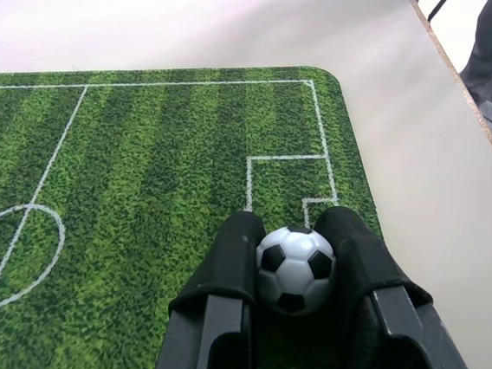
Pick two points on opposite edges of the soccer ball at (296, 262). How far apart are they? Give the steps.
True size ≈ 2.0 cm
Edge pixels: (296, 228), (296, 315)
Apparent size = 315 - 228 = 87 px
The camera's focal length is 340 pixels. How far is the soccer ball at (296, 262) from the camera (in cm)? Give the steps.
Distance = focal length · true size / apparent size = 340 · 2.0 / 87 = 7.8 cm
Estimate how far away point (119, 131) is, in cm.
14.0
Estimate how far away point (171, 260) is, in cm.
10.1
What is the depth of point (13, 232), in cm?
11.1
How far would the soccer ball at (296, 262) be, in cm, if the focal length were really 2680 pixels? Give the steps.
Distance = focal length · true size / apparent size = 2680 · 2.0 / 87 = 61.6 cm
